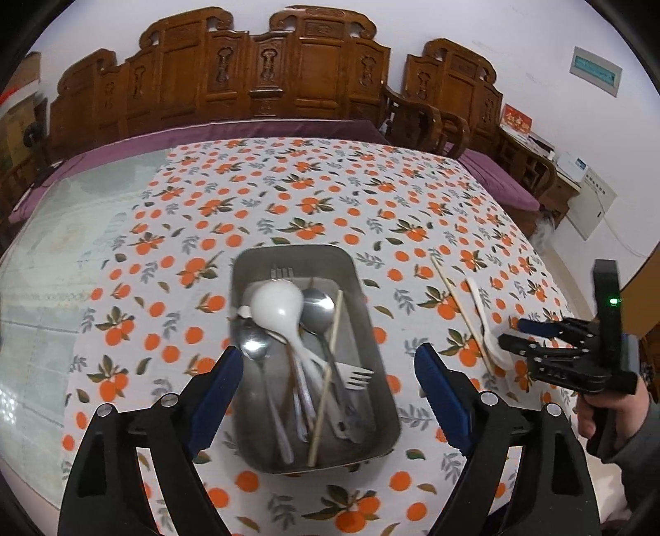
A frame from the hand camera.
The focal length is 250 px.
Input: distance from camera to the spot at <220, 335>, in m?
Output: The depth is 0.243 meters.
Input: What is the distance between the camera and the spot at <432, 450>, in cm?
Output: The camera is 19.3 centimeters from the spot at <432, 450>.
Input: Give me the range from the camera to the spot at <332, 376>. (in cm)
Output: Roughly 23.2 centimeters.
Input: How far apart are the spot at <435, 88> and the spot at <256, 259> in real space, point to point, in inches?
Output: Just about 56.9 inches.
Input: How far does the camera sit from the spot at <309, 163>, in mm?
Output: It's 498 millimeters away.
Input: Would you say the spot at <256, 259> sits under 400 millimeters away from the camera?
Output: Yes.
